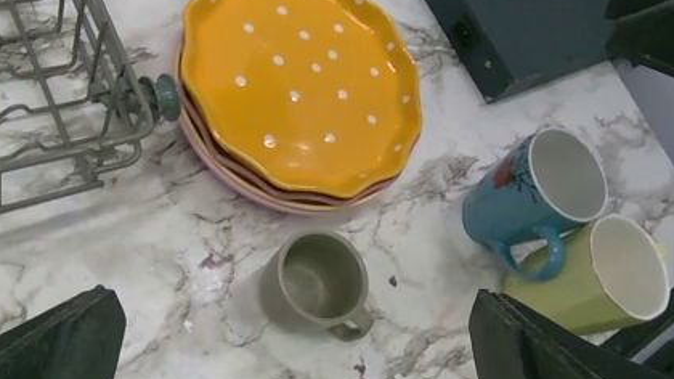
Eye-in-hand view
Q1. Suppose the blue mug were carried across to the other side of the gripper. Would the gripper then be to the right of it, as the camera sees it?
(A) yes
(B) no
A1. (A) yes

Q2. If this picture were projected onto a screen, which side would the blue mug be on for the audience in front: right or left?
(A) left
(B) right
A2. (B) right

